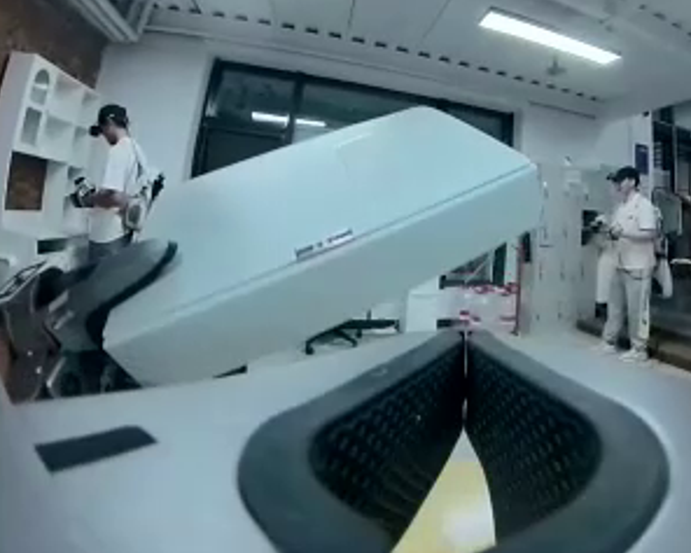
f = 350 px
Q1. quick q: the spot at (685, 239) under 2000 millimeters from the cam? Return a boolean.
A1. false

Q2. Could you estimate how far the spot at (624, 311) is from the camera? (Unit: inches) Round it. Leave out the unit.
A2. 110

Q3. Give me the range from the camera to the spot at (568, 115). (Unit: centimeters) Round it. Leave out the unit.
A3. 366

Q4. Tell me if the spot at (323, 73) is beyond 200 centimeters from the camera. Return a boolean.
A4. true

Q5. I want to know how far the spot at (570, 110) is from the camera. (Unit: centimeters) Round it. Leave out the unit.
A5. 362

